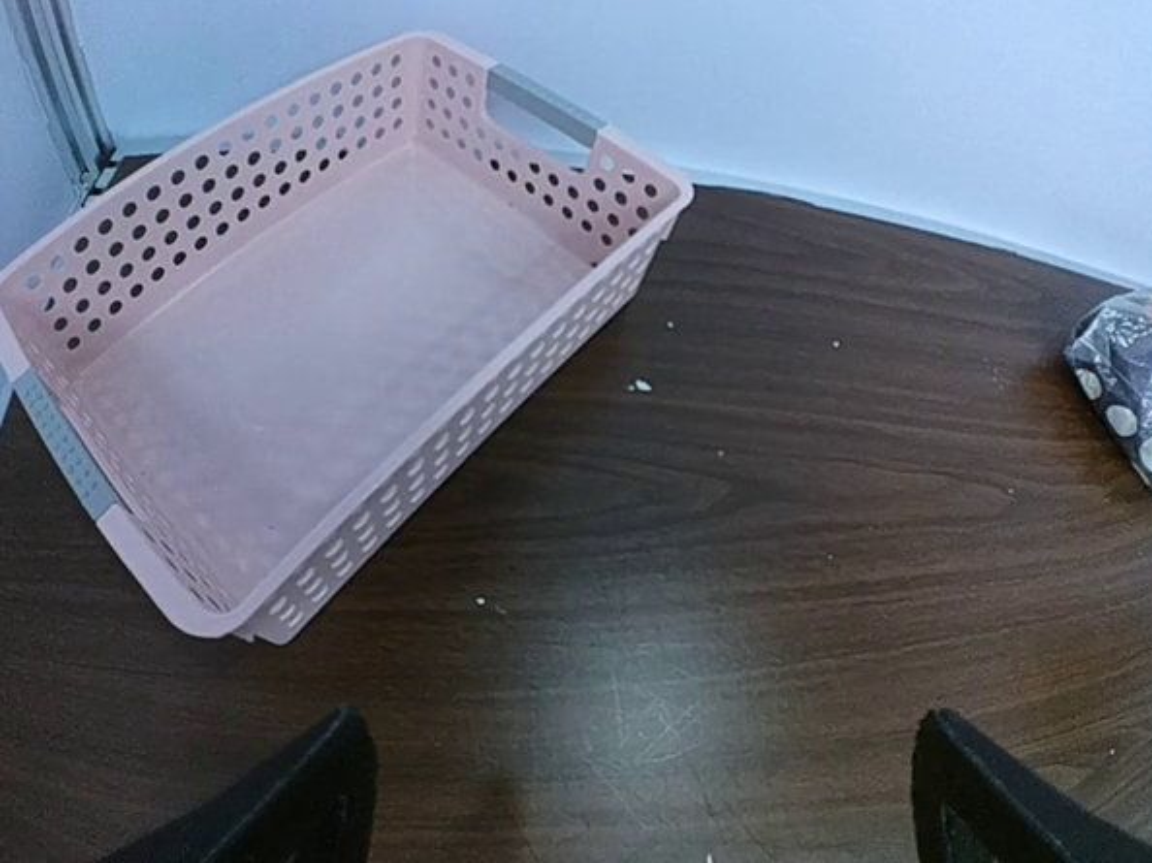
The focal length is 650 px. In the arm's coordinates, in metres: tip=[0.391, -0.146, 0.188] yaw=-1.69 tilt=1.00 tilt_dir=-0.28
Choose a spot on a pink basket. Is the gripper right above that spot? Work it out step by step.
Pink basket: at (268, 340)
Going straight down, the gripper lands at: (537, 770)
Error right in the image ≈ -0.159 m
Error up in the image ≈ 0.188 m
Image right, in the arm's axes = (cos(yaw), sin(yaw)) = (cos(-1.69), sin(-1.69)) = (-0.119, -0.993)
Image up, in the arm's axes = (-sin(yaw), cos(yaw)) = (0.993, -0.119)
Move = error right * image right + error up * image up = -0.159 * (-0.119, -0.993) + 0.188 * (0.993, -0.119) = (0.206, 0.136) m
New position = tip + move = (0.391, -0.146) + (0.206, 0.136) = (0.597, -0.010) m
Distance to move = sqrt(0.206^2 + 0.136^2) = 0.247 m
Lined up (within 0.02 m)? 0.247 >= 0.02, so no
